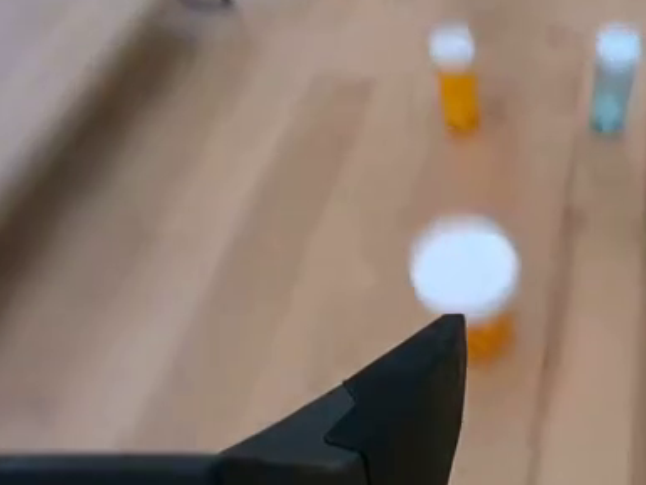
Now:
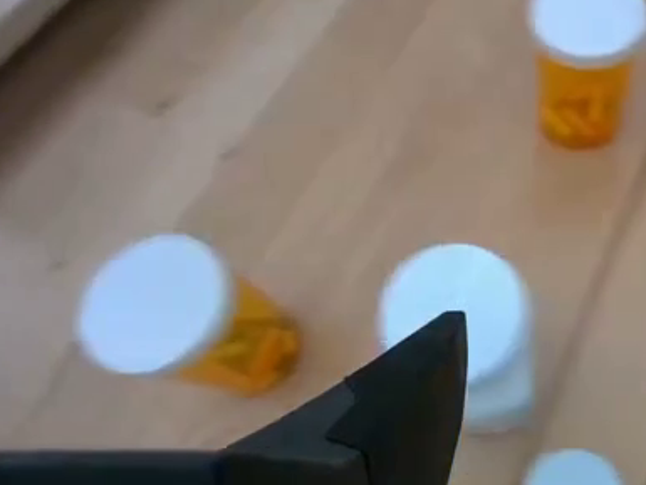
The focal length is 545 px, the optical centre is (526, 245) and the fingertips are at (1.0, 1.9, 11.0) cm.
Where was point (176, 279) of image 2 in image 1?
out of view
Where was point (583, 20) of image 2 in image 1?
[460, 274]
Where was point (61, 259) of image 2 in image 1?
out of view
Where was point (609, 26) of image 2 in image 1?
[483, 276]
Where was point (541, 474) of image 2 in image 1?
out of view
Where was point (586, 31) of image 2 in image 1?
[464, 282]
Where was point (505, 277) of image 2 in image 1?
out of view
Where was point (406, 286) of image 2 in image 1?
out of view
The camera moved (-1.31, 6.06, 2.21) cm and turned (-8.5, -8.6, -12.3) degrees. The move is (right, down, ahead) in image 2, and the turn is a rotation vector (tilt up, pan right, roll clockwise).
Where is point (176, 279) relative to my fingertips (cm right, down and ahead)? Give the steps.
Match in image 1: out of view, so can't triangulate
Depth by eye ≈ 16.6 cm
Right of the camera = (x − centre x) × depth ÷ focal length = (176 − 526) × 16.6 ÷ 545 = -10.7 cm
Down from the camera = (y − centre y) × depth ÷ focal length = (279 − 245) × 16.6 ÷ 545 = 1.0 cm
From the fingertips = (right, down, depth) − fingertips = (-10.7, 1.0, 16.6) − (1.0, 1.9, 11.0) = (-11.7, -0.9, 5.6) cm
Is that point where the fingertips would close? no
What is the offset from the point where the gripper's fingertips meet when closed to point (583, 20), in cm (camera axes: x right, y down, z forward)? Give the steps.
Match in image 1: (460, 274)
Lens distortion: small
Without the rotation = (460, 274) rotated by (8.5, 8.6, 12.3) degrees = (546, 188)
Disparity in y = 188 − 20 = 168 px
Pixels from centre = 188 − 245 = -57 px
Depth = (focal length × move down − pixels from centre × move ahead) ÷ disparity = (545 × 6.06 − (-57) × 2.21) ÷ 168 = (3302.7 − (-125.97)) ÷ 168 = 3428.67 ÷ 168 = 20.4 cm
Right of the camera = (x − centre x) × depth ÷ focal length = (583 − 526) × 20.4 ÷ 545 = 2.1 cm
Down from the camera = (y − centre y) × depth ÷ focal length = (20 − 245) × 20.4 ÷ 545 = -8.4 cm
From the fingertips = (right, down, depth) − fingertips = (2.1, -8.4, 20.4) − (1.0, 1.9, 11.0) = (1.1, -10.3, 9.4) cm
Is that point where the fingertips would close? no
